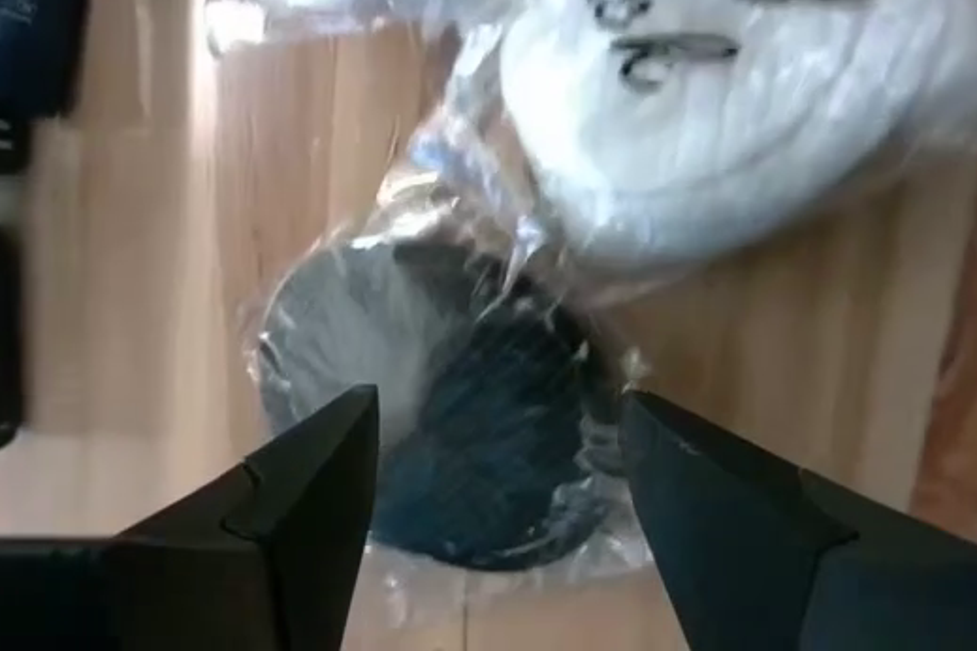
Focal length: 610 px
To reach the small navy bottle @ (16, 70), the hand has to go left.
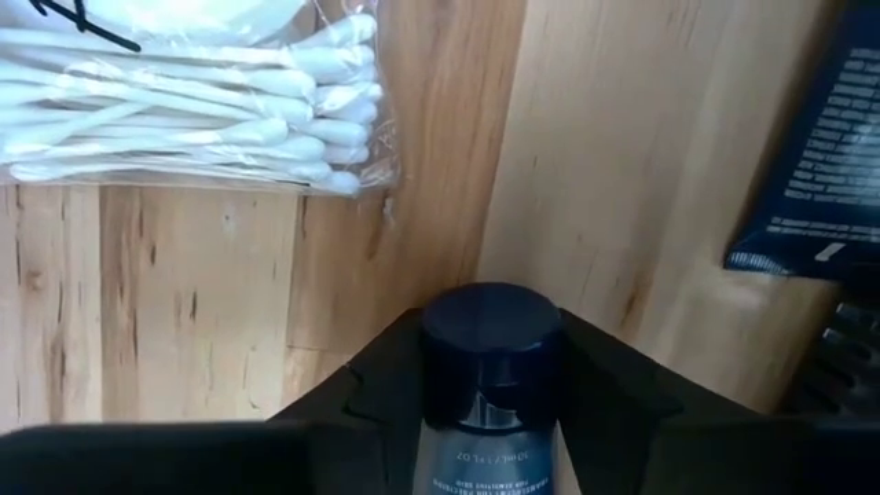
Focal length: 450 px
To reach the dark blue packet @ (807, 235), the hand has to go right.
